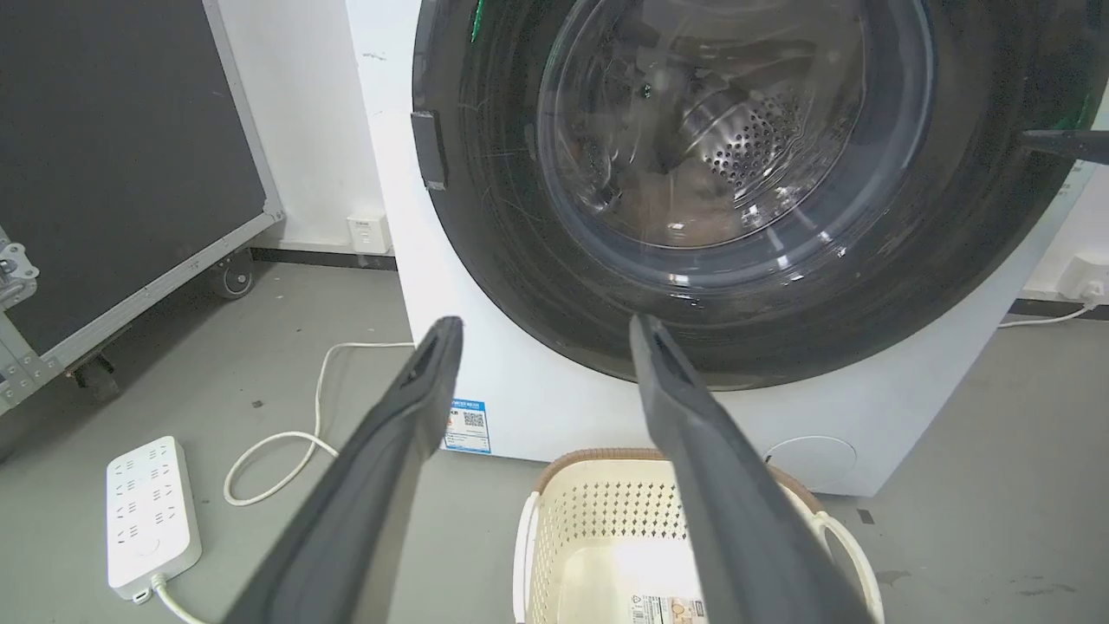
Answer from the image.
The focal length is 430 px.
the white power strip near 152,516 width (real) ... 117 millimetres
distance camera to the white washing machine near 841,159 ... 369 millimetres
